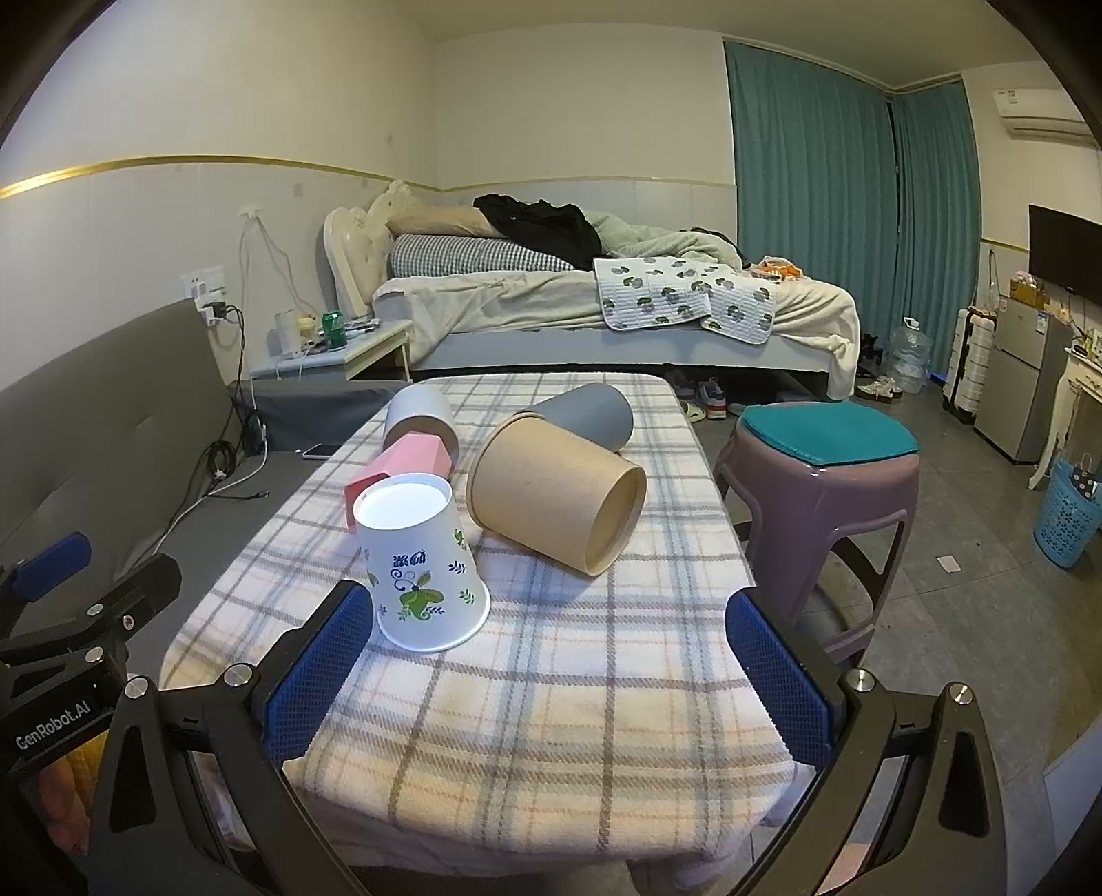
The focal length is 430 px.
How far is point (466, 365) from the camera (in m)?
1.575
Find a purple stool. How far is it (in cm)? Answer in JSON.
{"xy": [809, 508], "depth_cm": 46.3}
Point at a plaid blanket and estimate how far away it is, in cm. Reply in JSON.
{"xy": [598, 723], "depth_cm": 17.5}
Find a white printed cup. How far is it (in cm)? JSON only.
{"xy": [430, 595], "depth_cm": 20.4}
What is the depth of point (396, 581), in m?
0.197
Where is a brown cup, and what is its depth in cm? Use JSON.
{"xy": [541, 486], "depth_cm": 24.4}
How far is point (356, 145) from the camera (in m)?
1.424
